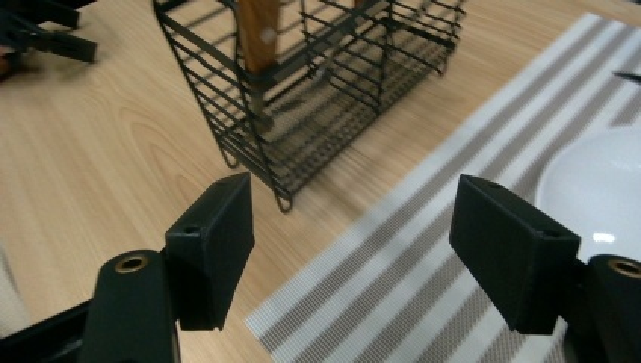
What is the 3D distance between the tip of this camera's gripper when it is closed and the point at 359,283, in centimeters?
11.1

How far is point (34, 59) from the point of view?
0.390 metres

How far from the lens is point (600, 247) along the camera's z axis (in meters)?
0.202

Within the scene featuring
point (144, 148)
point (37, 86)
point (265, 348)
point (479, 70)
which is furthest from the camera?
point (37, 86)

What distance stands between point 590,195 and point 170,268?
264 mm

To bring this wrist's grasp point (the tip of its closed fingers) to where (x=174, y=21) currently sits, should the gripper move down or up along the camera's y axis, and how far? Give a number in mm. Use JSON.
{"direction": "up", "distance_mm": 85}

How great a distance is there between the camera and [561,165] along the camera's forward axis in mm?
225

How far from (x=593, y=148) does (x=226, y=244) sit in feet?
0.885

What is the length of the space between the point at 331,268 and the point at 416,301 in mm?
55

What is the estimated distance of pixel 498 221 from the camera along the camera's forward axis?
0.080 metres

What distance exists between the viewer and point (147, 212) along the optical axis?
0.250 meters

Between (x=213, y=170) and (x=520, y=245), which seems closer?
(x=520, y=245)

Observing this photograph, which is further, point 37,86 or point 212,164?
point 37,86

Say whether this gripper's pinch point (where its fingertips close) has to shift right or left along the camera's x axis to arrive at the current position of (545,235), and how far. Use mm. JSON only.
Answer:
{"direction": "right", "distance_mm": 37}

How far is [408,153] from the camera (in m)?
0.262

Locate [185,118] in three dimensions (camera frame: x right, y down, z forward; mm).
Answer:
(-126, -59, 308)

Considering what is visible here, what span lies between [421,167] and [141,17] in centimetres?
41.3

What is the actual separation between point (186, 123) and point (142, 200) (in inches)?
3.34

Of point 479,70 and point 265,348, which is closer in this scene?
point 265,348

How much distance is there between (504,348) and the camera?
0.586ft

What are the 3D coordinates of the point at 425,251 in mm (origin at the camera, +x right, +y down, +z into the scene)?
(69, 46, 214)

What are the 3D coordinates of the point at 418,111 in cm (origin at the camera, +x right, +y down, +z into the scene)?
(8.6, -6.2, 28.9)

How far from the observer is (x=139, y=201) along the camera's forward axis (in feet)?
0.840

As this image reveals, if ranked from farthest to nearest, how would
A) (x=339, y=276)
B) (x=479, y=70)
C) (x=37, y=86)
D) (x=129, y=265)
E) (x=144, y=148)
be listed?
(x=37, y=86)
(x=479, y=70)
(x=144, y=148)
(x=339, y=276)
(x=129, y=265)

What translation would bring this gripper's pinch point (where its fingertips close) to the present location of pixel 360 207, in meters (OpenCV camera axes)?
(0.020, 0.013, 0.125)

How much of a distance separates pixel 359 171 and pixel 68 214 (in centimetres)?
23.0

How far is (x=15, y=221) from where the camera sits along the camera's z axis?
0.838 feet
